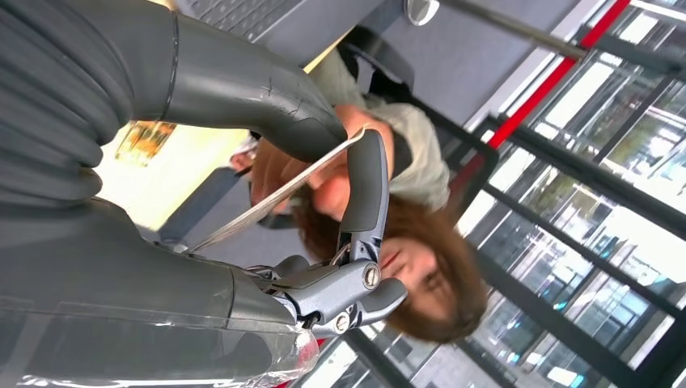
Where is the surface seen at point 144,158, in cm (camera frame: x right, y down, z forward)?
(-29.6, -6.1, 51.8)

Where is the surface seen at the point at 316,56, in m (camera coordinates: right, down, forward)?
(-0.047, -0.258, 0.632)

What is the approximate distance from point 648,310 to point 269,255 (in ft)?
9.84

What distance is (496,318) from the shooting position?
10.023ft

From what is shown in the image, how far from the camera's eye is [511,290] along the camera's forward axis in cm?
305.7

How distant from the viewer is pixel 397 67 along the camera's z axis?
931mm

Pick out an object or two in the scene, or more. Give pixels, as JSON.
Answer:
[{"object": "thin ID card", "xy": [278, 191]}]

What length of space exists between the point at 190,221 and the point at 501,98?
321.6cm

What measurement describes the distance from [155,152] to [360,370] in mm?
3207

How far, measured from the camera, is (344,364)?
129.32 inches

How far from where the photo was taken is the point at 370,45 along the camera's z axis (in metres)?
0.83

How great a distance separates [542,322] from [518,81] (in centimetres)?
233.1

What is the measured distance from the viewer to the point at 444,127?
41.58 inches

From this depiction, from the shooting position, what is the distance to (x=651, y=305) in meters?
2.75

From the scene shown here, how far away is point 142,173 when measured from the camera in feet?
1.75
